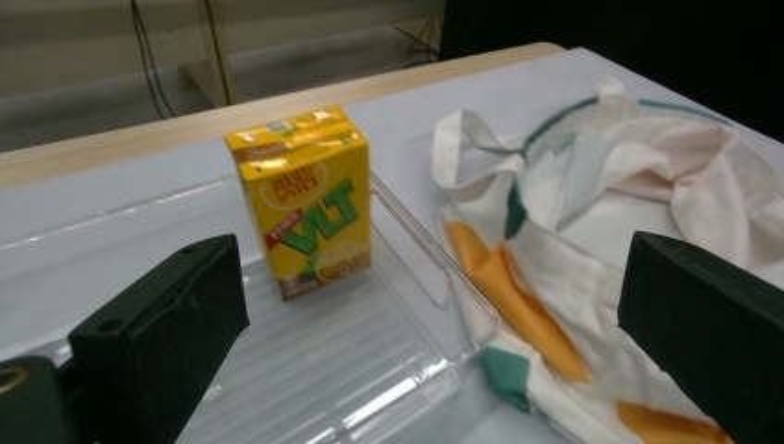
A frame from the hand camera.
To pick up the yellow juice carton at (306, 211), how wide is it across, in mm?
64 mm
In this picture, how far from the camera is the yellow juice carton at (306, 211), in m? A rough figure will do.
0.22 m
